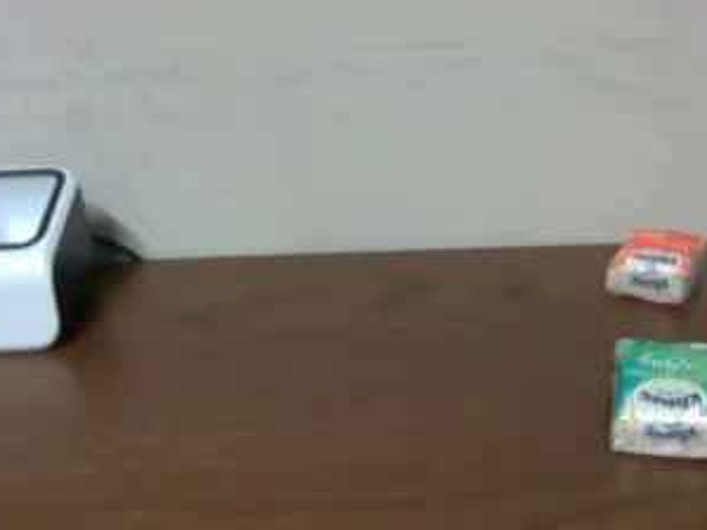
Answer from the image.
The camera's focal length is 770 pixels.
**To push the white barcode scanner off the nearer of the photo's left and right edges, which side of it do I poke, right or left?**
right

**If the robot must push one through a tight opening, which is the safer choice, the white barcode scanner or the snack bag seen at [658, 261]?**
the snack bag

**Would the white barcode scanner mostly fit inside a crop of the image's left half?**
yes

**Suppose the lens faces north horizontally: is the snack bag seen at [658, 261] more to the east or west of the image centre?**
east

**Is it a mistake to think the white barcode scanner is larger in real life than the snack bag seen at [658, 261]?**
no

